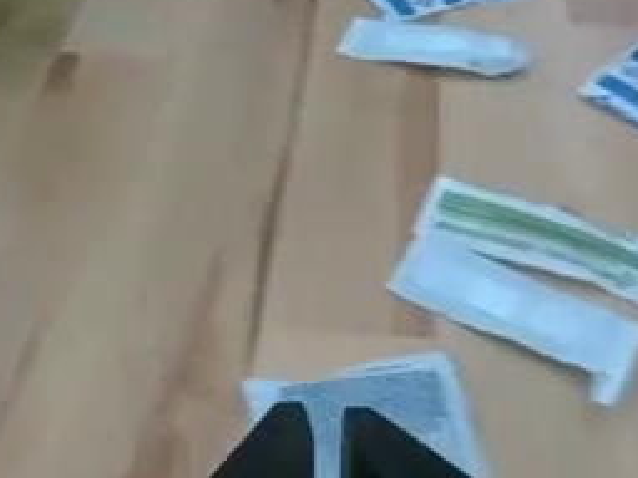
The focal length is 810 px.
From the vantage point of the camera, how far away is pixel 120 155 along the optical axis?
0.24 m

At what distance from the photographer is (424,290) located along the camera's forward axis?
0.21m

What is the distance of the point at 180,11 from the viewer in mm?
297

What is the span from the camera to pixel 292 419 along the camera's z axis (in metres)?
0.10

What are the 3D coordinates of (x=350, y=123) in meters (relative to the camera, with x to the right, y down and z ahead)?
(0.009, -0.035, 0.253)

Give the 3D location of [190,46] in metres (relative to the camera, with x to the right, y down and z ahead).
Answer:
(-0.045, -0.067, 0.282)

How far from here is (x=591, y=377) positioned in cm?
19.0

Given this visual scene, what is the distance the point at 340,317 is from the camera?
0.664ft

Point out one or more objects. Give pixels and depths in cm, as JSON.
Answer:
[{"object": "printed packet", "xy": [427, 404], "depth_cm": 18.5}]

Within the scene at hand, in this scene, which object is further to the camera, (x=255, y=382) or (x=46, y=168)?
(x=46, y=168)

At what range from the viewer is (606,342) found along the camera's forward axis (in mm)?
196

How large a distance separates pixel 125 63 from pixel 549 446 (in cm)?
18.6

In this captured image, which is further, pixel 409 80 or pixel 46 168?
pixel 409 80

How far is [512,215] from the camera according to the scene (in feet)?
0.74

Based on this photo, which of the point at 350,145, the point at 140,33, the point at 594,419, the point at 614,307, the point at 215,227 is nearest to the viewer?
the point at 594,419

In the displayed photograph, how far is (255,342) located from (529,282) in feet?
0.23

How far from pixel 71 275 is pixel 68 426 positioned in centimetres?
4.7

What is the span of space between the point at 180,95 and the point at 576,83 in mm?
125
